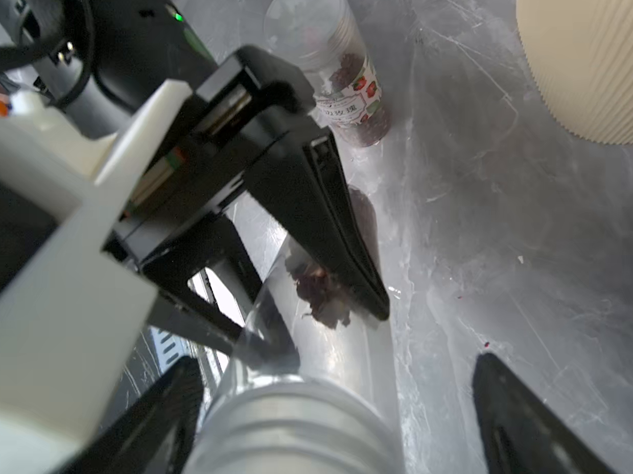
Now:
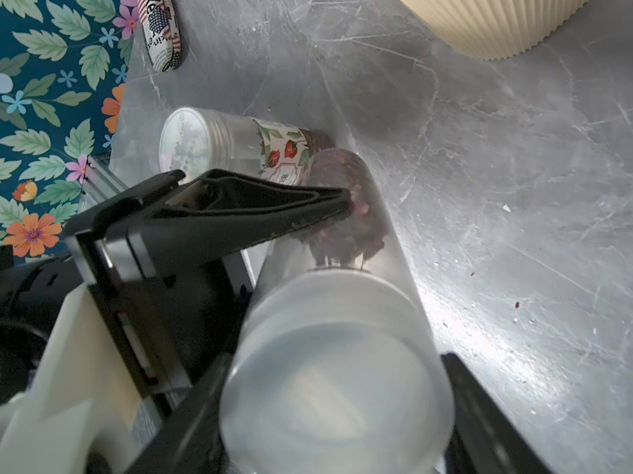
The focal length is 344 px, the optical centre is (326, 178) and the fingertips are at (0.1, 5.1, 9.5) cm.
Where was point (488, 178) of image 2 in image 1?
[518, 225]
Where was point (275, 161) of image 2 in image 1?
[359, 87]
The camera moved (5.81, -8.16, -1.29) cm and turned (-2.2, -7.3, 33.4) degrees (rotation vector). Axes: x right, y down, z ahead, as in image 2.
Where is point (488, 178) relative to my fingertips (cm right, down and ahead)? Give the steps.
In image 1: (518, 225)
Lens distortion: small
Without the rotation = (518, 225) rotated by (2.2, 7.3, -33.4) degrees = (568, 79)
Shift in y = 79 - 178 = -99 px
Pixels from centre = 79 - 178 = -99 px
Depth = (focal length * move down - pixels from centre * move ahead) / shift = (344 * (-8.16) - (-99) * (-1.29)) / (-99) = (-2807.04 - 127.71) / (-99) = -2934.75 / (-99) = 29.6 cm
Right of the camera = (x - centre x) * depth / focal length = (488 - 326) * 29.6 / 344 = 13.9 cm
Down from the camera = (y - centre y) * depth / focal length = (178 - 178) * 29.6 / 344 = 0.0 cm
From the fingertips = (right, down, depth) - fingertips = (13.9, 0.0, 29.6) - (0.1, 5.1, 9.5) = (13.8, -5.1, 20.1) cm
Between the fingers? no
